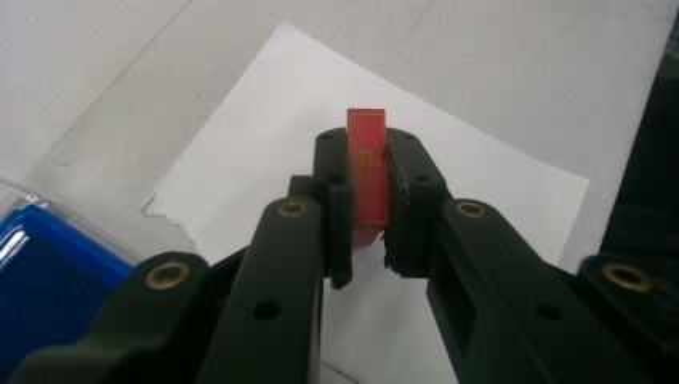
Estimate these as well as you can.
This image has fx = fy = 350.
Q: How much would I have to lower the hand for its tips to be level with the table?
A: 2.7 cm
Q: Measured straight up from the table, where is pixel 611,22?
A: 0.0 cm
